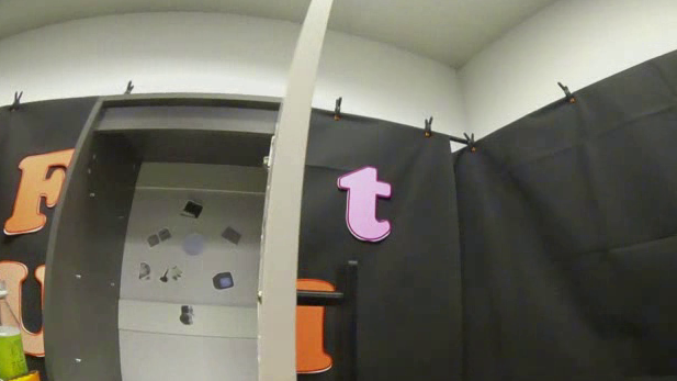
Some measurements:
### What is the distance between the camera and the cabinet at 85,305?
About 507 millimeters from the camera.

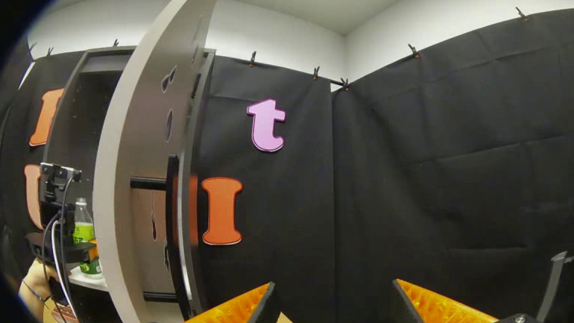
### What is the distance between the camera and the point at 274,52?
About 1963 millimeters from the camera.

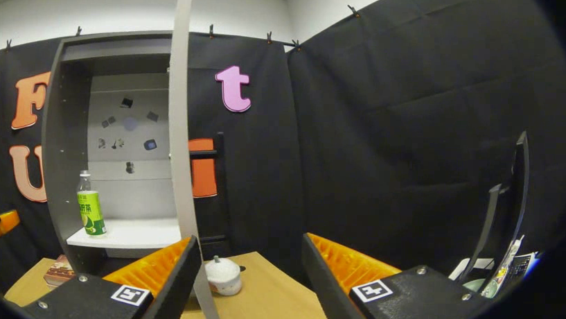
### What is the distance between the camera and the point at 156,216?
About 727 millimeters from the camera.

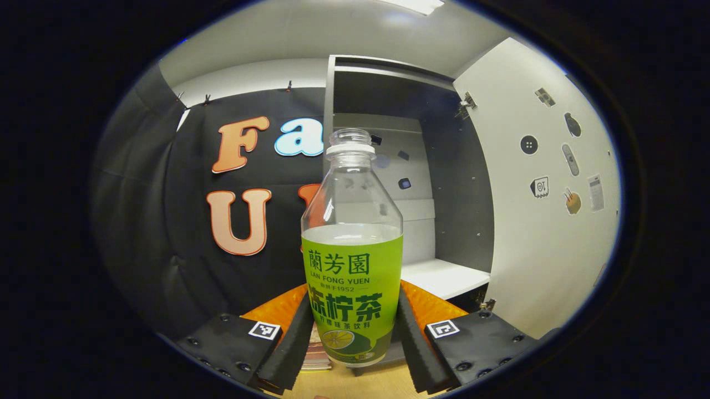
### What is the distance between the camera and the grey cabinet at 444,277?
About 374 millimeters from the camera.

